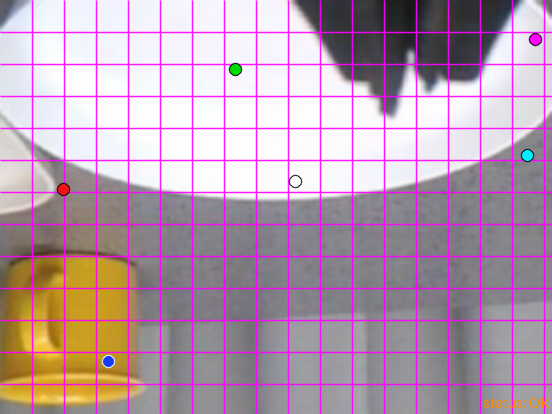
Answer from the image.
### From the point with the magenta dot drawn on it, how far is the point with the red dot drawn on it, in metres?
0.234

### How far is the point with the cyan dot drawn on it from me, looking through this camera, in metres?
0.460

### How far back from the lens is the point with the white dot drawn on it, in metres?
0.440

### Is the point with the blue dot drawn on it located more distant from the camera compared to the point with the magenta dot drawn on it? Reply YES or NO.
YES

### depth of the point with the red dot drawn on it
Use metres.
0.482

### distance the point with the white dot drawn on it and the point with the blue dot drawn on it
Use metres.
0.170

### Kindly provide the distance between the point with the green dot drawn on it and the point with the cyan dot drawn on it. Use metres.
0.153

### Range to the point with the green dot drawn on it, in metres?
0.375

